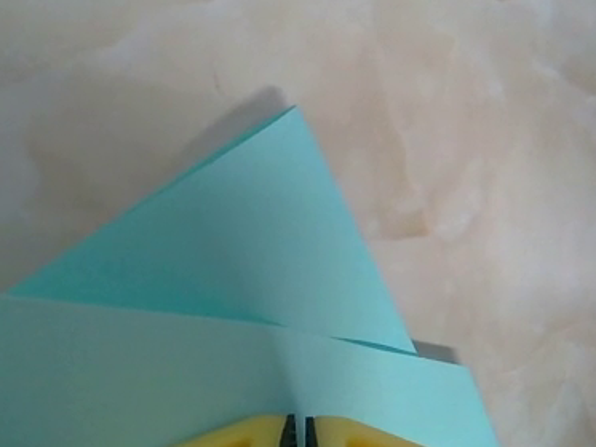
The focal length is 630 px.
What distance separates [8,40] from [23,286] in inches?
1.11

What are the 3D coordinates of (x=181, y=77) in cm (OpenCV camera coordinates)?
(-1.5, -1.9, 8.2)

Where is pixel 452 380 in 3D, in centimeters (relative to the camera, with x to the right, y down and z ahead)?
(2.8, 2.9, 11.5)

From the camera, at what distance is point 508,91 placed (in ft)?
0.39

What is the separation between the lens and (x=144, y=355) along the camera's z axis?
77mm

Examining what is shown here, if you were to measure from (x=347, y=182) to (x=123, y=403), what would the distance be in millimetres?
46

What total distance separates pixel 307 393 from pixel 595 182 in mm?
83

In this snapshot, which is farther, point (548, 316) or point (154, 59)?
point (548, 316)

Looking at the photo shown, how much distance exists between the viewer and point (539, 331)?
0.425ft

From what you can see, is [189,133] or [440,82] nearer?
[189,133]

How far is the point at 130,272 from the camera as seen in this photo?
0.08 meters

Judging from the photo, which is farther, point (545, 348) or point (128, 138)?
point (545, 348)

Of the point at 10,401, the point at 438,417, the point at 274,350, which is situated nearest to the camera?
the point at 10,401

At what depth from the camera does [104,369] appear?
0.07 metres

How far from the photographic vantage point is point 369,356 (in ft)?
0.34

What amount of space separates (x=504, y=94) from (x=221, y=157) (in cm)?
6.0

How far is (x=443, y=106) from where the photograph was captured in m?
0.11

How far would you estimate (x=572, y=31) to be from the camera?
0.13m

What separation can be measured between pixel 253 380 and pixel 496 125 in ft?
0.21

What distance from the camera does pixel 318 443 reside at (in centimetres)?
8.0

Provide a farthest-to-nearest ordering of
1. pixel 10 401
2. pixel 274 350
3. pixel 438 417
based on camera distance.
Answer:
pixel 438 417, pixel 274 350, pixel 10 401

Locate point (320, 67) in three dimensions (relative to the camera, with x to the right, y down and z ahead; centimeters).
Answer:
(0.3, -2.3, 9.4)
